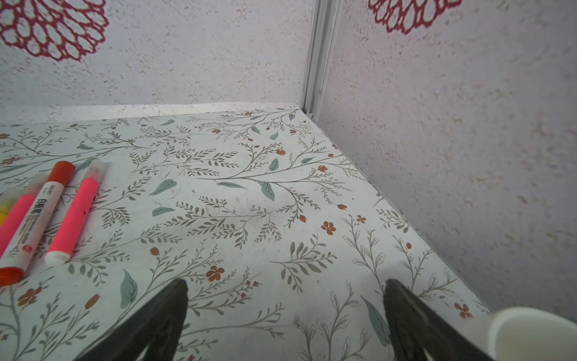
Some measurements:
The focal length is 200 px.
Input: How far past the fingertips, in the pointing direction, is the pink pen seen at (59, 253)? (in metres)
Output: 0.066 metres
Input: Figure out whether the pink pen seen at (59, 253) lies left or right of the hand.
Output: left
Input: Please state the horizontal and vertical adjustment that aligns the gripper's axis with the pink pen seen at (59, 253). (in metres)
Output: left 0.193 metres; down 0.046 metres
